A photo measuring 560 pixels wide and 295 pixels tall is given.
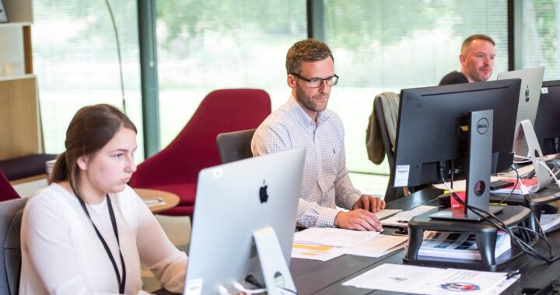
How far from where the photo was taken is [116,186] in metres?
2.31

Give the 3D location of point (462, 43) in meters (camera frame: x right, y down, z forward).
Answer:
(1.19, -0.68, 5.70)

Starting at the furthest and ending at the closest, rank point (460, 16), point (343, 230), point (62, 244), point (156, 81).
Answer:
1. point (156, 81)
2. point (460, 16)
3. point (343, 230)
4. point (62, 244)

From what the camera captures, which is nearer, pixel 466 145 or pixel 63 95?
pixel 466 145

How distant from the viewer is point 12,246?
2.30 meters

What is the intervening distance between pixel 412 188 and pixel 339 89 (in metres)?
2.22

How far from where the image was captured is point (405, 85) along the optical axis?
6.06m

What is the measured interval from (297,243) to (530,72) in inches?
49.3

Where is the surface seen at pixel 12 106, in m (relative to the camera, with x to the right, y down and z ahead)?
(-1.86, -0.28, 6.05)

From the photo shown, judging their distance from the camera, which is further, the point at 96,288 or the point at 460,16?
the point at 460,16

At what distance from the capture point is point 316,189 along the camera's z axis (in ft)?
11.3

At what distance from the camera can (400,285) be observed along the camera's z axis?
2.24 meters

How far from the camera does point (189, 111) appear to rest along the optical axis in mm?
7125

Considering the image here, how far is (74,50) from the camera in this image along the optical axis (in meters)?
7.34

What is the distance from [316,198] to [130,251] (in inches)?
45.9

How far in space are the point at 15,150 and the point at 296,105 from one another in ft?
11.0

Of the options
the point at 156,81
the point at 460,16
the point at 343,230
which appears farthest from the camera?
the point at 156,81

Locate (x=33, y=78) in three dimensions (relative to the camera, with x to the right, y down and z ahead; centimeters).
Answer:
(-175, -49, 618)

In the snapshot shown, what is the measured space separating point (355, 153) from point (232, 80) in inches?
48.1

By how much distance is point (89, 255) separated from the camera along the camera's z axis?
90.6 inches

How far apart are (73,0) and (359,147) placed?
2750 mm

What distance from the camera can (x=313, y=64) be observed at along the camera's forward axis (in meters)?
3.30

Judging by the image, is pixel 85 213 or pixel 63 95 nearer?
pixel 85 213
